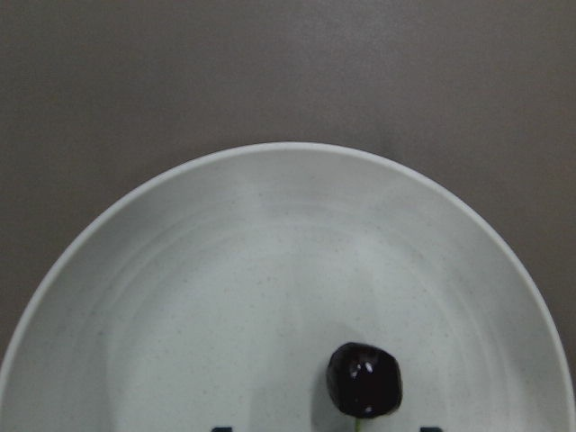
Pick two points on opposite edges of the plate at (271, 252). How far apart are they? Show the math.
True span: about 17.0 cm
Edge pixels: (39, 287), (535, 287)
Span in pixels = 535 - 39 = 496 px
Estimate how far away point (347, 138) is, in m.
0.183
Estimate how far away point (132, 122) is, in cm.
17.2
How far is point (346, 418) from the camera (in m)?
0.160
